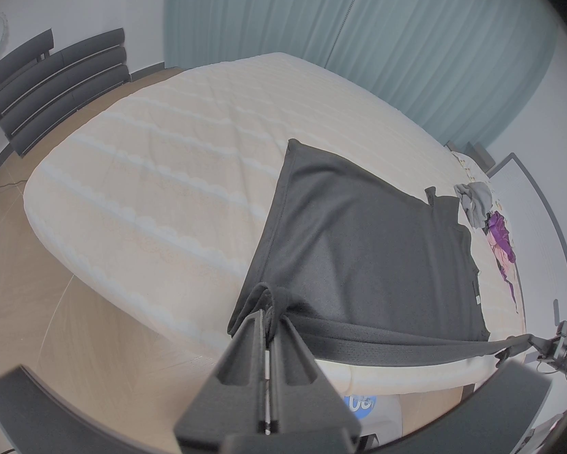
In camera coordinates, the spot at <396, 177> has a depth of 0.386 m.
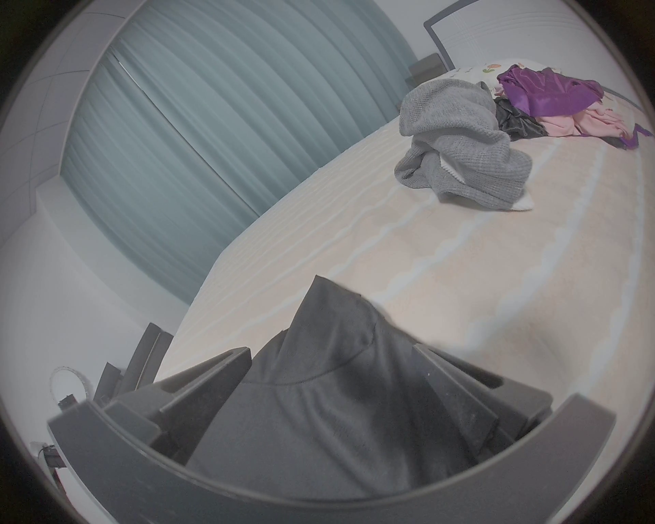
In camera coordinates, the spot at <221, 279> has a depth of 0.618 m.
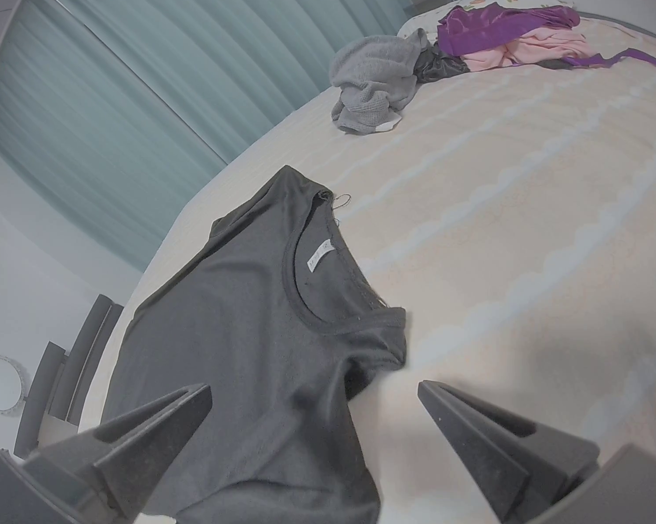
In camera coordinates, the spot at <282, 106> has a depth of 1.233 m.
